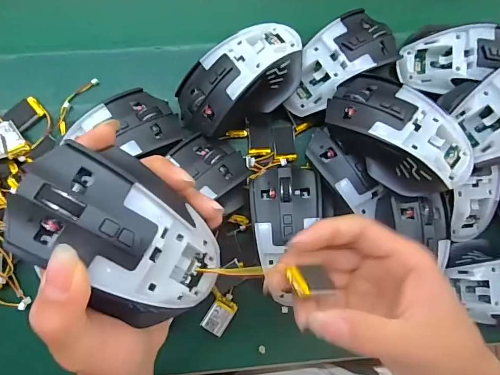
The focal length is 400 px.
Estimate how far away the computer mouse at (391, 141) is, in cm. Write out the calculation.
Edges: (347, 81), (453, 188)
True size ≈ 11.8 cm
Apparent size = sqrt((453 - 347)^2 + (188 - 81)^2) = 151 px
Distance = focal length * true size / apparent size = 400 * 11.8 / 151 = 31.3 cm
